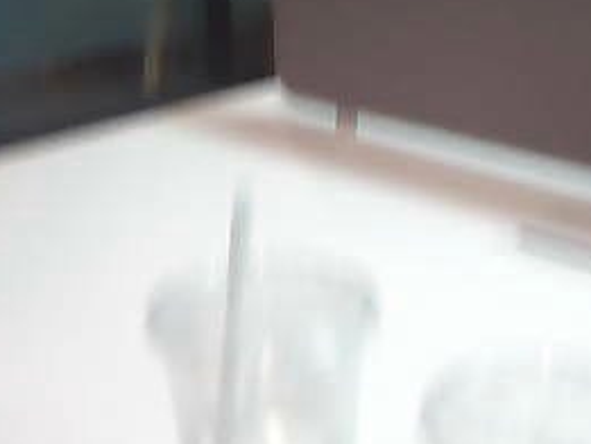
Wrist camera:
Q1. Compare pixel x=132, y=1 with pixel x=295, y=182: which one is closer to the camera?
A1. Pixel x=295, y=182

Q2. Give me the depth of pixel x=23, y=69.
A2. 389.1 centimetres

Q3. What's the 3D distance pixel x=454, y=218 to pixel x=125, y=327?
A3. 30.6 centimetres

Q4. Given pixel x=125, y=327 and pixel x=515, y=198, return the one closer to the camera.
A4. Pixel x=125, y=327

Q5. what is distance between pixel x=456, y=80 and pixel x=23, y=69
A5. 313.2 centimetres

Q6. What is the distance between pixel x=295, y=182 and pixel x=515, y=198, measured point to point?
A6. 20.9 centimetres

